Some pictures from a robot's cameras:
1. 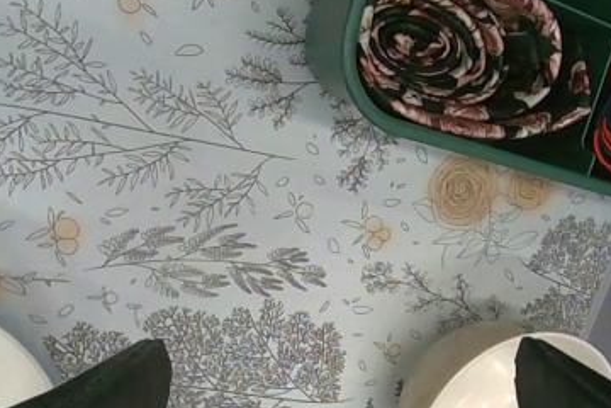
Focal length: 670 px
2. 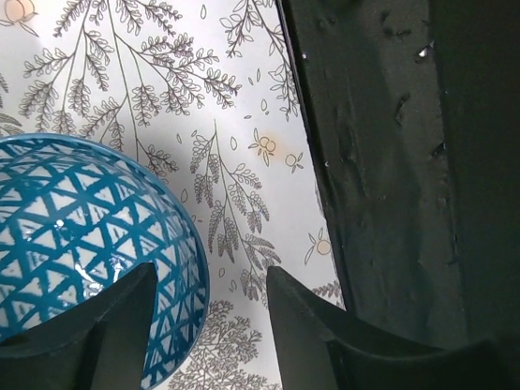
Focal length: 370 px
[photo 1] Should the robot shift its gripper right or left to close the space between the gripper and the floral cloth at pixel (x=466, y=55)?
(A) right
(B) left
A
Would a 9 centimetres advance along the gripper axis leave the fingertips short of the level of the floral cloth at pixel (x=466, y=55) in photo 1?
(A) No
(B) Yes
B
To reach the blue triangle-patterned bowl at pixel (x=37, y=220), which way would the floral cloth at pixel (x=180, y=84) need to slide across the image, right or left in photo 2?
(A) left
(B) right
A
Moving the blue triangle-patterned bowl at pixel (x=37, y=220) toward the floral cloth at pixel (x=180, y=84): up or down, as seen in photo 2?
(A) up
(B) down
A
